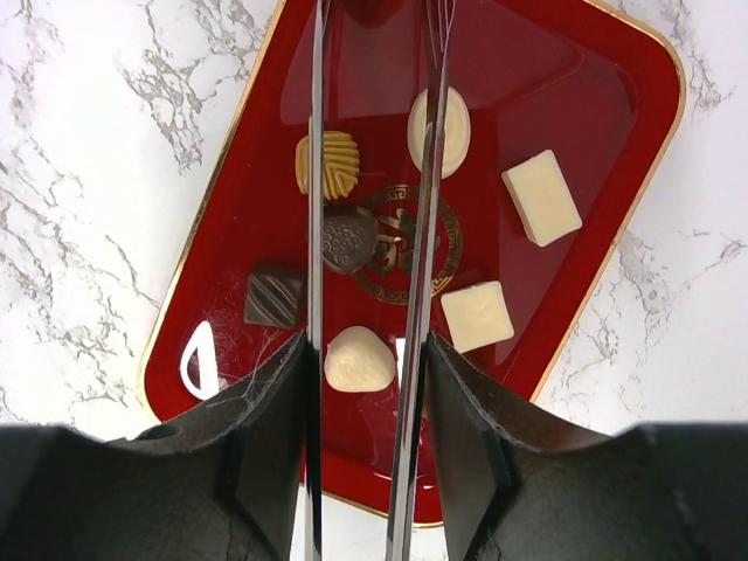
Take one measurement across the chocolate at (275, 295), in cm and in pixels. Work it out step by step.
True size ≈ 2.6 cm
Edge pixels: (271, 325), (280, 266)
Size in the image = sqrt((280 - 271)^2 + (325 - 266)^2) = 60 px
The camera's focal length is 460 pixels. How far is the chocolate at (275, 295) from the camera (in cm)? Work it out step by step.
Depth = focal length * true size / size in the image = 460 * 2.6 / 60 = 19.9 cm
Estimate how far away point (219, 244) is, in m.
0.205
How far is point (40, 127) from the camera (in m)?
0.198
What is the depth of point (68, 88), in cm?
19.6
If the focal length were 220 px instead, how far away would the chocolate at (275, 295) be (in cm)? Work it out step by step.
Depth = focal length * true size / size in the image = 220 * 2.6 / 60 = 9.5 cm
